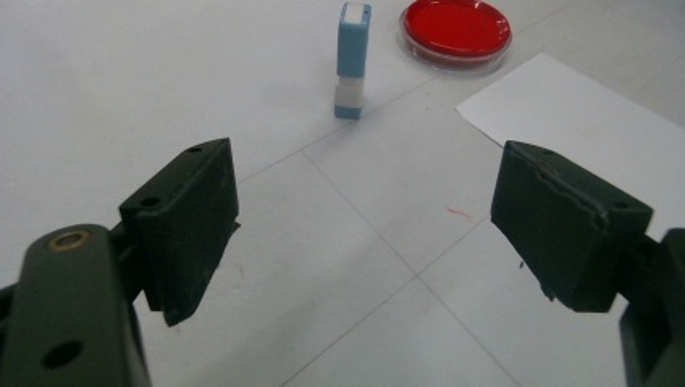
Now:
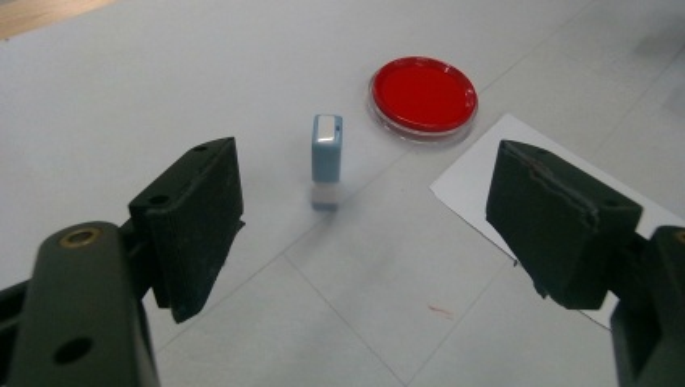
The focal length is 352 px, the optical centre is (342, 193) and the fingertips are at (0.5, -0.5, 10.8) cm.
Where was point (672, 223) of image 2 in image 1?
out of view
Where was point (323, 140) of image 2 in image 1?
[350, 22]
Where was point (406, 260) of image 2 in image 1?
[426, 166]
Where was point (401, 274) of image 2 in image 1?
[420, 178]
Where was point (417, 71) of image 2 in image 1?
[449, 7]
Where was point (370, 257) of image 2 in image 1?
[389, 160]
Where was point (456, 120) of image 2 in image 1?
[488, 47]
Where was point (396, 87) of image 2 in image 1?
[428, 19]
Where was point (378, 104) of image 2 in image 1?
[409, 31]
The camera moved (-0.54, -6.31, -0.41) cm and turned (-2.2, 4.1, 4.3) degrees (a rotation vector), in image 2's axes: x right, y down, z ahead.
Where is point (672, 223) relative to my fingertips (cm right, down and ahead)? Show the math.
In image 1: out of view, so can't triangulate
Depth by eye ≈ 22.2 cm
Right of the camera ≈ 21.0 cm
Down from the camera ≈ 1.9 cm
Offset = (right, down, depth) - fingertips = (21.0, 1.9, 22.2) - (0.5, -0.5, 10.8) = (20.5, 2.4, 11.4) cm
Between the fingers? no
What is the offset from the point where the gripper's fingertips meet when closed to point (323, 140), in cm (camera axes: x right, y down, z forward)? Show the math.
In image 1: (350, 22)
Lens distortion: small
Corrected for the turn = (350, 22) rotated by (2.2, -4.1, -4.3) degrees = (311, 5)
Disparity in y = 5 - 140 = -135 px
Pixels from centre = 5 - 193 = -188 px
Depth = (focal length · move down - pixels from centre · move ahead) / disparity = (352 · (-6.31) - (-188) · (-0.41)) / (-135) = (-2221.12 - 77.08) / (-135) = -2298.2 / (-135) = 17.0 cm
Right of the camera = (x - centre x) · depth / focal length = (323 - 342) · 17.0 / 352 = -0.9 cm
Down from the camera = (y - centre y) · depth / focal length = (140 - 193) · 17.0 / 352 = -2.6 cm
Offset = (right, down, depth) - fingertips = (-0.9, -2.6, 17.0) - (0.5, -0.5, 10.8) = (-1.4, -2.1, 6.2) cm
Between the fingers? no
